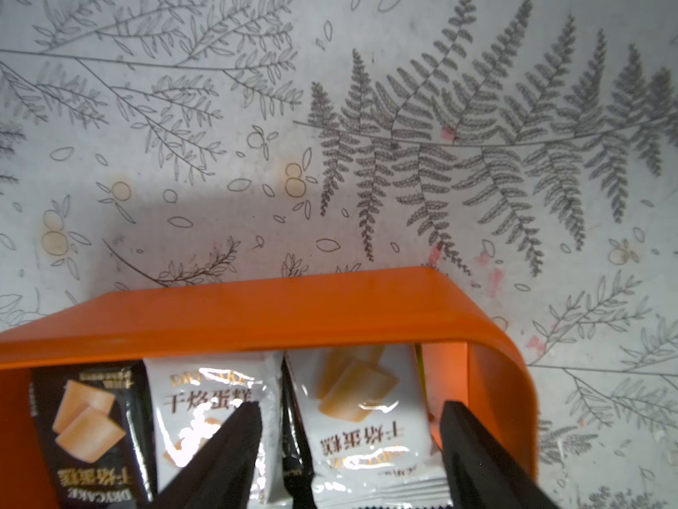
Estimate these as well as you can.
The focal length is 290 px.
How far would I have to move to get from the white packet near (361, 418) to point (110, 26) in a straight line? 6.9 in
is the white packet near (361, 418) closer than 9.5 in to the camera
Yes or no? yes
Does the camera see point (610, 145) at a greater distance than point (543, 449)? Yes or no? no
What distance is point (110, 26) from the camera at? 4.7 in
